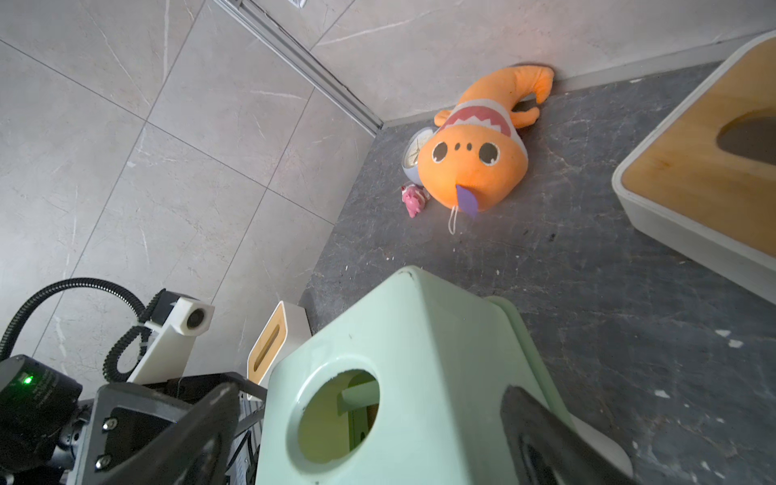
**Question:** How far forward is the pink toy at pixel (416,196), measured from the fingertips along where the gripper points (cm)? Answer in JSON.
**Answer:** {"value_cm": 36.6}

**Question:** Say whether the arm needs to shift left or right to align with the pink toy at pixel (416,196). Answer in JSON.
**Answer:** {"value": "right"}

